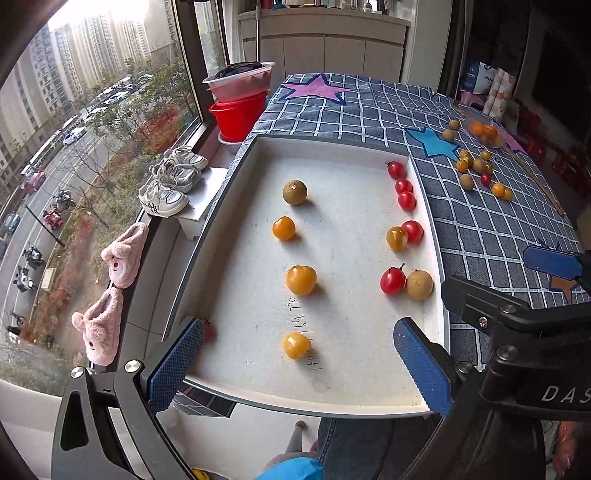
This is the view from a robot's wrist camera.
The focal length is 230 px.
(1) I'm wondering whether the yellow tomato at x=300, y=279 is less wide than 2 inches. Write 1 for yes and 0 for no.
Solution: 1
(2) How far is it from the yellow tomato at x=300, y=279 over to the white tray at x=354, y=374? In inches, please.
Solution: 3.4 inches
